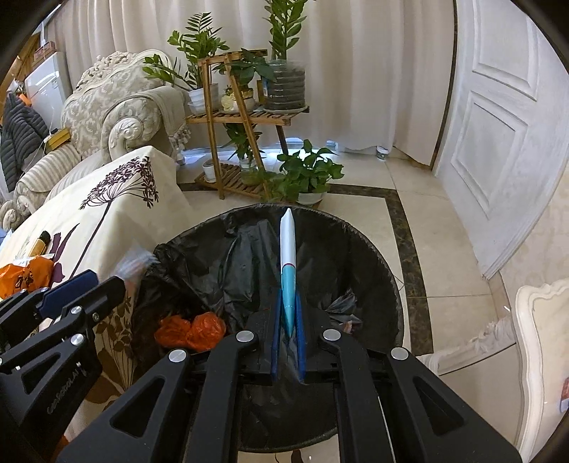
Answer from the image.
Tell me the distance between the point at [138, 363] and the point at [240, 107]. (in centimeters)
It comes to 84.2 centimeters.
Say the depth of the point at [315, 347]. (in centimeters)
The depth is 7.4 centimeters.
At which pixel can you see the bin, and how far away, in centimeters?
[361, 267], 22.9 centimeters
